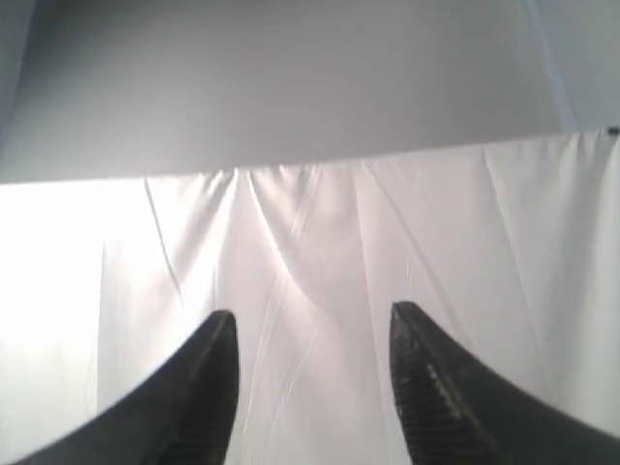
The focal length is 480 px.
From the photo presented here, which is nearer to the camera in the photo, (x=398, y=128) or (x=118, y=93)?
(x=398, y=128)

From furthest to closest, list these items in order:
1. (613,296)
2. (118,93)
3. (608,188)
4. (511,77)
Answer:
(118,93) → (511,77) → (608,188) → (613,296)

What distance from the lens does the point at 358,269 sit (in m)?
0.88

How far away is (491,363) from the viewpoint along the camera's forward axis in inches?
30.76

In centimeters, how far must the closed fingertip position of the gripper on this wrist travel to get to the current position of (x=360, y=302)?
75.3

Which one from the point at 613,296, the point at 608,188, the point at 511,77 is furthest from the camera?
the point at 511,77

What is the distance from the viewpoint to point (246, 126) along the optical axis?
1.19 metres

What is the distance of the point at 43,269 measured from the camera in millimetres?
1033

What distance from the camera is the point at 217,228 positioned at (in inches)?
38.48

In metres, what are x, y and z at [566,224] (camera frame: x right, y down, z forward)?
(0.443, 0.020, 0.829)

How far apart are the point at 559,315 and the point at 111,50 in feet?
4.28

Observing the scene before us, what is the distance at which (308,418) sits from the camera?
810 millimetres

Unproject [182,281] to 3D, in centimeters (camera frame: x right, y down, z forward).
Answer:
(-25.2, 13.7, 95.5)

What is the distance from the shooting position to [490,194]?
88.0 centimetres

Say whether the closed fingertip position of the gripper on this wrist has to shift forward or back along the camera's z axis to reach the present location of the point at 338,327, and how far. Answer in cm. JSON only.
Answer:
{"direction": "forward", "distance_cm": 72.8}

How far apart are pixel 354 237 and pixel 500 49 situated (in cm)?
62.1

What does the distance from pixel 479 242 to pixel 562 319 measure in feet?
0.58

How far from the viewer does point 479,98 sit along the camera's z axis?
3.633 feet

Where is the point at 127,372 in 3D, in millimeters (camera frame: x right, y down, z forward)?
(-344, 303, 913)

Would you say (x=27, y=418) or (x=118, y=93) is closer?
(x=27, y=418)

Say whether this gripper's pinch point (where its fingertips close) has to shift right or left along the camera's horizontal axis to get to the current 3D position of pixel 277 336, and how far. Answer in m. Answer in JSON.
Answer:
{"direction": "left", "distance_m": 0.058}

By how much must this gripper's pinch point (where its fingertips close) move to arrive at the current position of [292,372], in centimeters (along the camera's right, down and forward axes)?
(-3.1, 24.6, 71.9)

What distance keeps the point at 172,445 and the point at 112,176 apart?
1.24 meters

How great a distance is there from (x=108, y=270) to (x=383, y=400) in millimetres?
609

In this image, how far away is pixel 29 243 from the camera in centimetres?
106.7

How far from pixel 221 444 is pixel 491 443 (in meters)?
0.06
